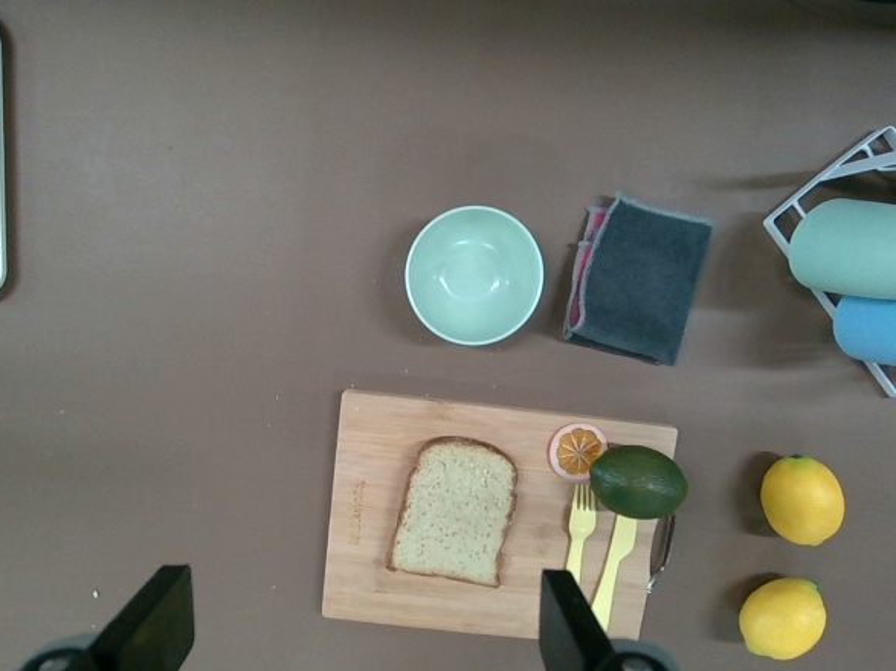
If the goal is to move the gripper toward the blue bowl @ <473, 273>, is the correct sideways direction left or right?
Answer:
right
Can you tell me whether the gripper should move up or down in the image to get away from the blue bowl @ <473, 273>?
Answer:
down
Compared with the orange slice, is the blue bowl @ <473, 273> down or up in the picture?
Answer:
up
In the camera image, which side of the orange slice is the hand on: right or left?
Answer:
left
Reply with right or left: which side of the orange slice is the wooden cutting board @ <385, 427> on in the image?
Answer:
left
